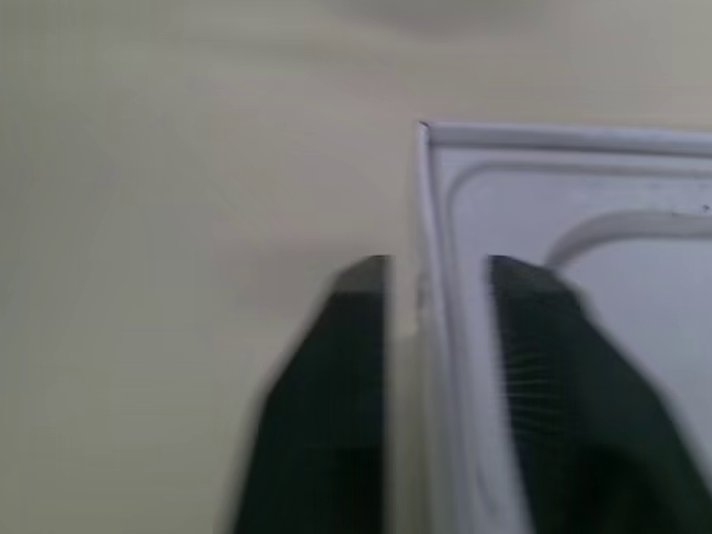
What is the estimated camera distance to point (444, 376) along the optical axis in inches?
3.82

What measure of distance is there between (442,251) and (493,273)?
2.4cm

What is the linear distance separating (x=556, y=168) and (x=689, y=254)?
0.117 feet

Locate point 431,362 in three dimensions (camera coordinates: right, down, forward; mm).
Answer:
(13, 17, 101)

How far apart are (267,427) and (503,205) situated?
7.1 centimetres

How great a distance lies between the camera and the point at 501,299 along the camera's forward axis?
3.17 inches

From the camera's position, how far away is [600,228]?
0.119m

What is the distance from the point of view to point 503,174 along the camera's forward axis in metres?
0.120

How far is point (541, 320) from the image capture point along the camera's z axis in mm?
76

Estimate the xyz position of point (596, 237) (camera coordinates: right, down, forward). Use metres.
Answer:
(0.052, -0.006, 0.119)

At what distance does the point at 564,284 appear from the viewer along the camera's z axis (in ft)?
0.278

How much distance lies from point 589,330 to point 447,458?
0.106 feet

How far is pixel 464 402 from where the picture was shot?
0.313ft

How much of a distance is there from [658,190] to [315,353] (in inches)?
3.61

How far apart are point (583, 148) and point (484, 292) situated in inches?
1.71

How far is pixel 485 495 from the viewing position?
9.0 cm

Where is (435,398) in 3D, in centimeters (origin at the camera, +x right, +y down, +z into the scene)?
(1.4, 2.3, 9.8)

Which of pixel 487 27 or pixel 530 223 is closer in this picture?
pixel 530 223

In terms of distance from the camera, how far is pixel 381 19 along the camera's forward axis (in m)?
0.172
